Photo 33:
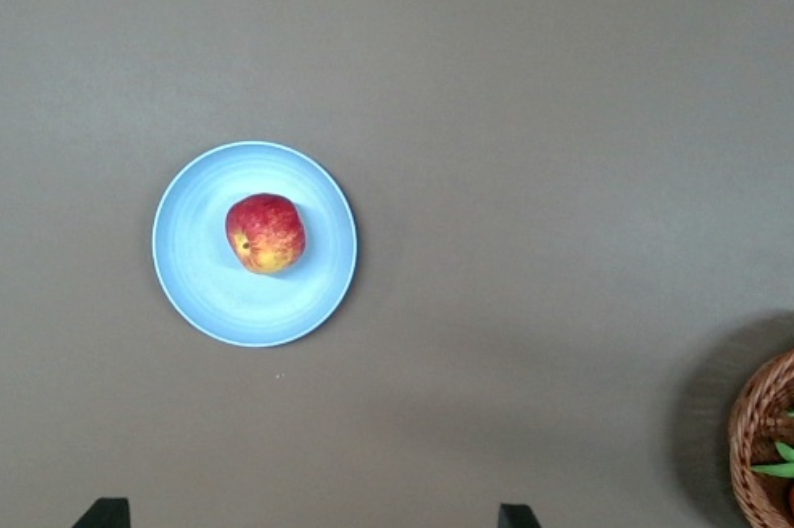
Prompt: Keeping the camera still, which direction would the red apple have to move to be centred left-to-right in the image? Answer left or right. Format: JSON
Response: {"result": "right"}

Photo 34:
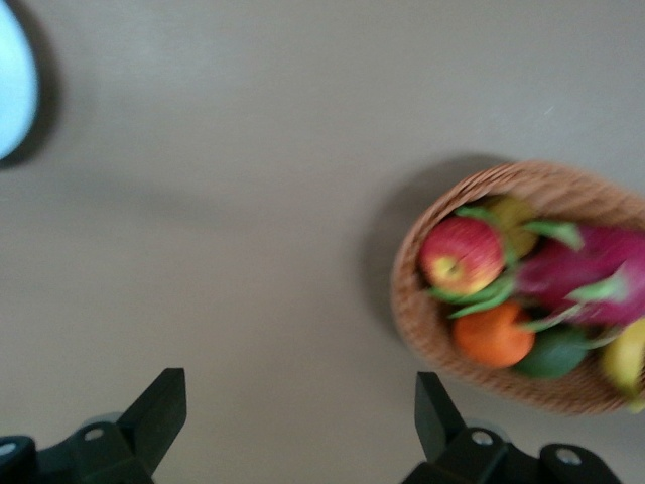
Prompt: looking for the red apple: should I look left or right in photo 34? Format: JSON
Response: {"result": "right"}

